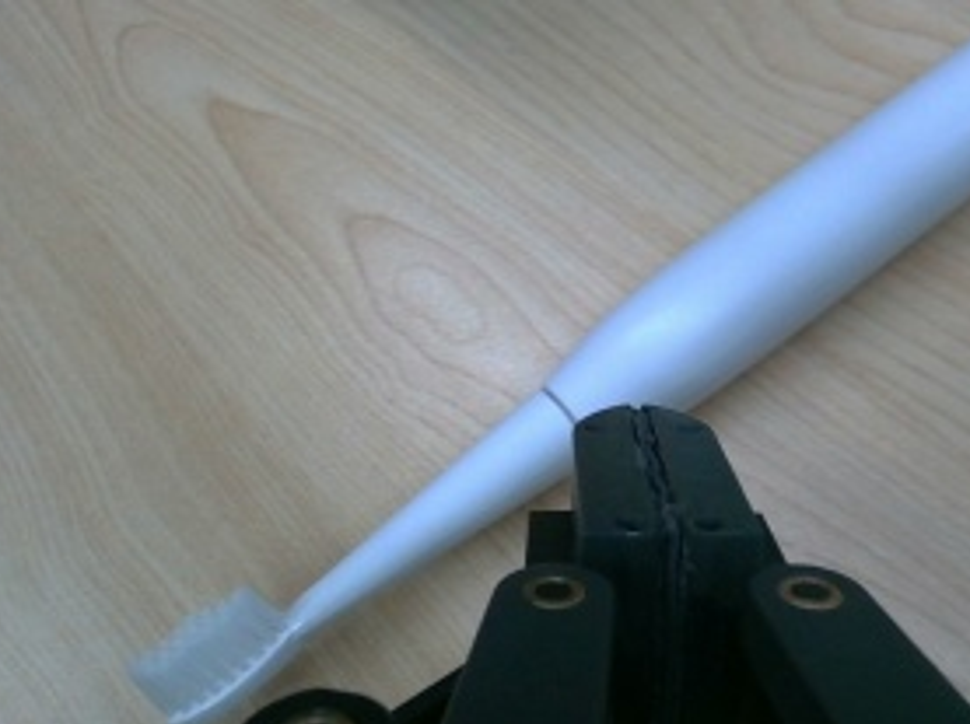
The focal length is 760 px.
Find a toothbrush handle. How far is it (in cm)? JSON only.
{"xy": [761, 274], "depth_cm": 13.8}
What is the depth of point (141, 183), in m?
0.18
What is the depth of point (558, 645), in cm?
6.4
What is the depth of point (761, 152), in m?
0.17
